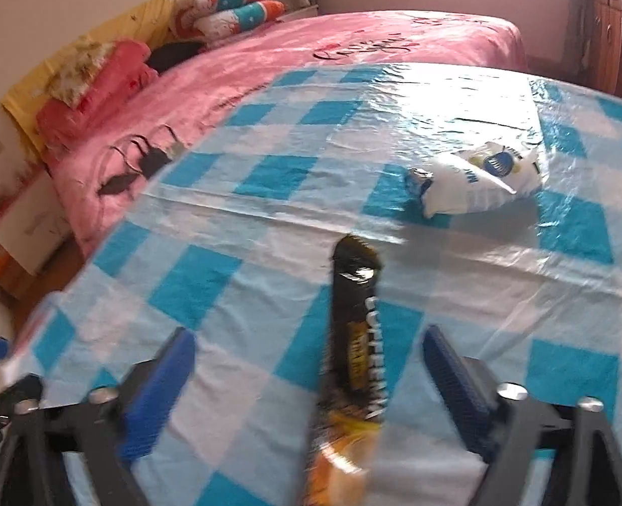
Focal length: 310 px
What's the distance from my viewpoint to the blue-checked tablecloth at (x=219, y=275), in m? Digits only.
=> 0.192
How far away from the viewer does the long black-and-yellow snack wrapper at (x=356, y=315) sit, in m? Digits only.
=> 0.130
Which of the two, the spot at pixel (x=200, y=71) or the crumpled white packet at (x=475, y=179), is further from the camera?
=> spot at pixel (x=200, y=71)
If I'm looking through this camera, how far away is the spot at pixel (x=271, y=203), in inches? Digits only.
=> 8.8
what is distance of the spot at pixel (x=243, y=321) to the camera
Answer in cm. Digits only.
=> 16.5
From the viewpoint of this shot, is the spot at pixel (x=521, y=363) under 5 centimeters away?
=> No
